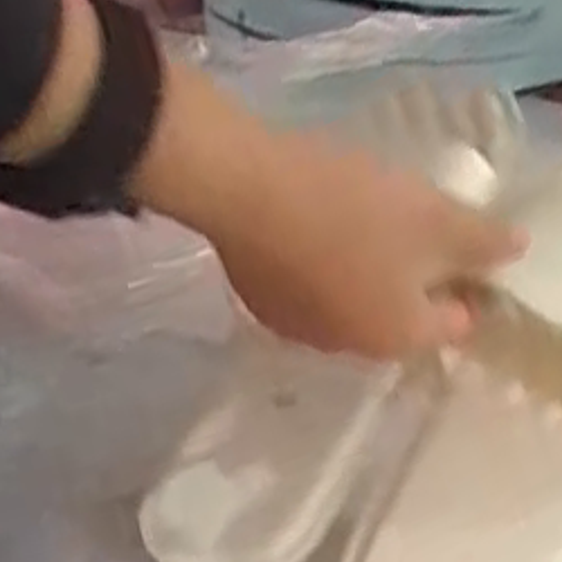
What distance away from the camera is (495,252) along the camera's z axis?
0.433 metres

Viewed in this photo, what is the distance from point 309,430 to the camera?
484 mm

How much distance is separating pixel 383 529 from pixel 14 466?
186 millimetres

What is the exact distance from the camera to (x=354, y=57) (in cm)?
78.1

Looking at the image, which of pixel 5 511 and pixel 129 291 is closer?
pixel 5 511

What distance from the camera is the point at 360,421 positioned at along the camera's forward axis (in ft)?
1.577

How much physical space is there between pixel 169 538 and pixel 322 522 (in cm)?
5.9

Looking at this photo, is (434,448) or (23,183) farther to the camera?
(434,448)

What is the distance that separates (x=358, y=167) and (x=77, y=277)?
327 mm

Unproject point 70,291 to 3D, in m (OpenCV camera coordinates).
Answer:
(-0.106, 0.006, 0.665)

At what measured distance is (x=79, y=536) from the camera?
1.679 ft

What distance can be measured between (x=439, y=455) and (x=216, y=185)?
0.495ft

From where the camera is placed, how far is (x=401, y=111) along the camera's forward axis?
1.708 ft

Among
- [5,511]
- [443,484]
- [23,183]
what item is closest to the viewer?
[23,183]

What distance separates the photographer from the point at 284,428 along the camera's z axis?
1.593 feet

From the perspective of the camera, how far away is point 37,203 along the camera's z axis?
38.5cm

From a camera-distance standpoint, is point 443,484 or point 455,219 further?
point 443,484

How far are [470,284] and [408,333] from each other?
3.2 cm

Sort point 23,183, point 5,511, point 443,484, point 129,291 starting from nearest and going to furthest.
point 23,183 → point 443,484 → point 5,511 → point 129,291

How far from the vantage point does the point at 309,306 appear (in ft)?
1.389

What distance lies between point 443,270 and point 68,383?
255 millimetres

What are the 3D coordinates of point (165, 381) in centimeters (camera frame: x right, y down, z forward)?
(-5.3, 4.7, 59.9)

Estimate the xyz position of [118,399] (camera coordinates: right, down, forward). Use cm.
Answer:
(-7.5, 5.5, 59.8)
